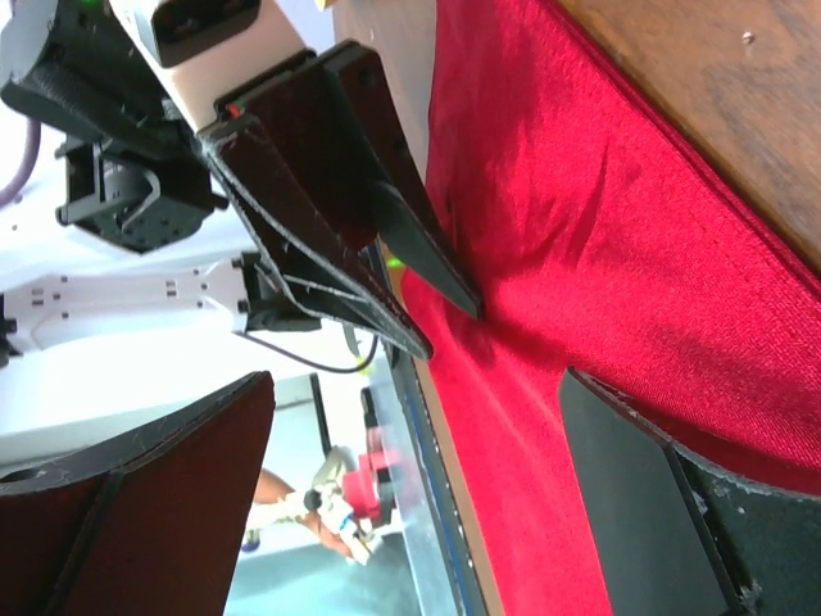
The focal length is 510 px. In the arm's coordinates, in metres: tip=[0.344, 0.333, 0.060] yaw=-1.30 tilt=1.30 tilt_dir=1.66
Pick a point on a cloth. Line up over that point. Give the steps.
Cloth: pixel (620, 263)
Going straight down, the gripper lands at: (566, 345)
Error right in the picture ≈ 0.013 m
Error up in the picture ≈ 0.040 m
Picture right, in the arm's axes = (cos(yaw), sin(yaw)) = (cos(-1.30), sin(-1.30)) = (0.267, -0.964)
Picture up, in the arm's axes = (-sin(yaw), cos(yaw)) = (0.964, 0.267)
Move = error right × picture right + error up × picture up = 0.013 × (0.267, -0.964) + 0.040 × (0.964, 0.267) = (0.042, -0.002) m
New position = tip + move = (0.344, 0.333) + (0.042, -0.002) = (0.386, 0.331) m
Length of the move = √(0.042² + (-0.002)²) = 0.042 m
Lined up before the move (within 0.02 m)? 0.042 ≥ 0.02, so no
